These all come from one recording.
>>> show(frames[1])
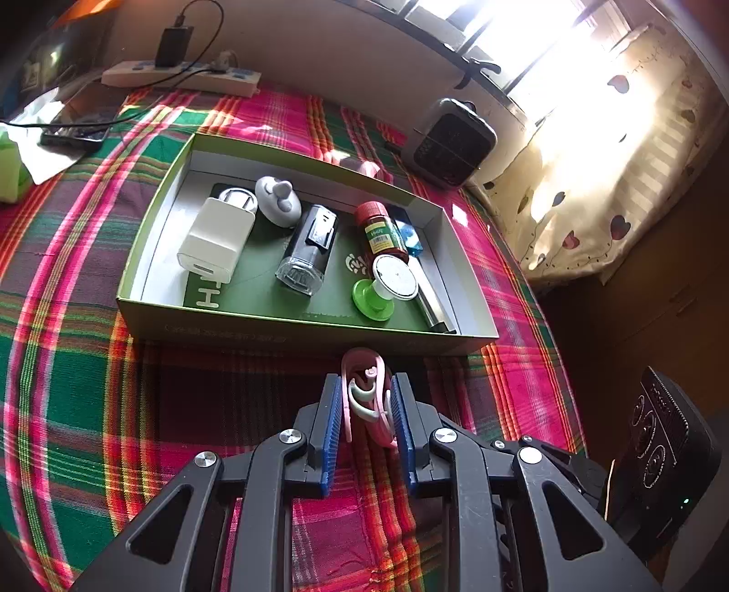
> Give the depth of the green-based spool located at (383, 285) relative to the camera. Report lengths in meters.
About 0.166 m from the camera.
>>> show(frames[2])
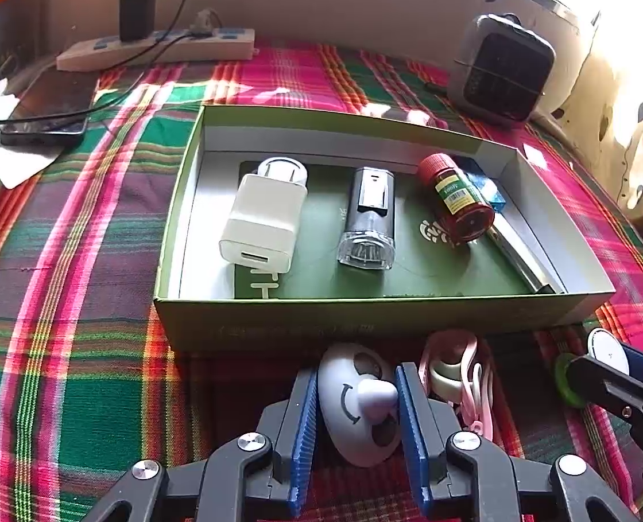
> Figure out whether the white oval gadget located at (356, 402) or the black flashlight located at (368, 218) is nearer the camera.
Going with the white oval gadget.
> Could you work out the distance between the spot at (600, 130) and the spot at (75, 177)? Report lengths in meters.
Roughly 0.732 m.
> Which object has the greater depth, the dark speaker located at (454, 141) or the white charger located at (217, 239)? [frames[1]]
It would be the dark speaker.
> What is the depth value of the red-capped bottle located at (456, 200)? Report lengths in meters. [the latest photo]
Looks like 0.193 m.
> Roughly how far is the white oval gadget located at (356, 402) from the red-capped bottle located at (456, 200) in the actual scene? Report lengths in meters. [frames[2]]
They're about 0.136 m apart.
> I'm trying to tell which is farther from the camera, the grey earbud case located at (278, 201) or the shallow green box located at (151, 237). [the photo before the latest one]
The grey earbud case.
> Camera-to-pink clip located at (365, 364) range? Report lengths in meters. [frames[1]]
I'd say 0.152 m.
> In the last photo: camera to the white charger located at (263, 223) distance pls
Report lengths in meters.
The camera is 0.154 m from the white charger located at (263, 223).
